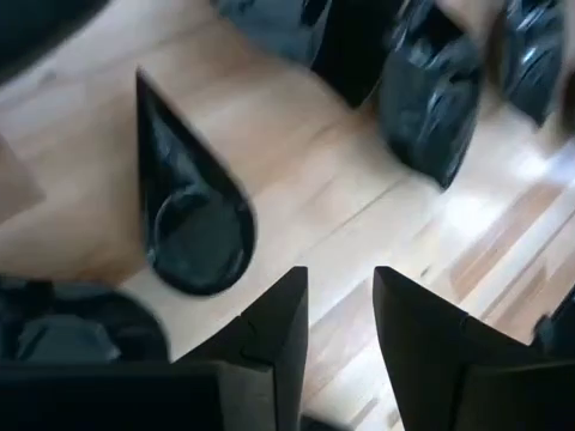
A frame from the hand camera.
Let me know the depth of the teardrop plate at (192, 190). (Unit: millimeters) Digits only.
161
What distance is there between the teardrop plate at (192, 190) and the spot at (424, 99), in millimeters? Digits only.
133
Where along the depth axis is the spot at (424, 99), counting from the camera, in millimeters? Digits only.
207
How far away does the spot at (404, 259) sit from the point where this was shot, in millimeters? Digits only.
261
